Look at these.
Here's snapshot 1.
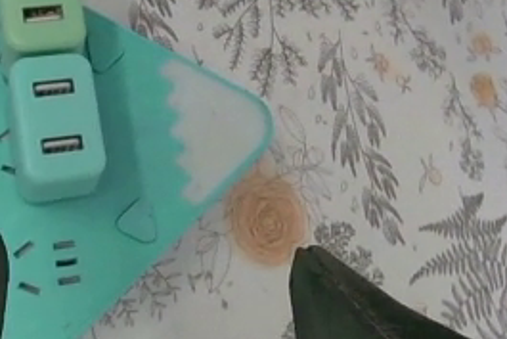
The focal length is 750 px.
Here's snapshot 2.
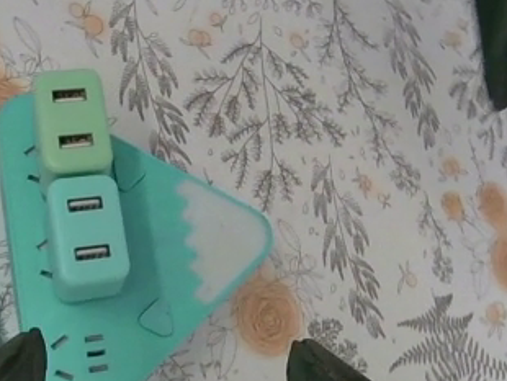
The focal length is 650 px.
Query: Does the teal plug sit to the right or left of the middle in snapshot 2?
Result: left
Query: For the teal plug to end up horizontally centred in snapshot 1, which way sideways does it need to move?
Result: right
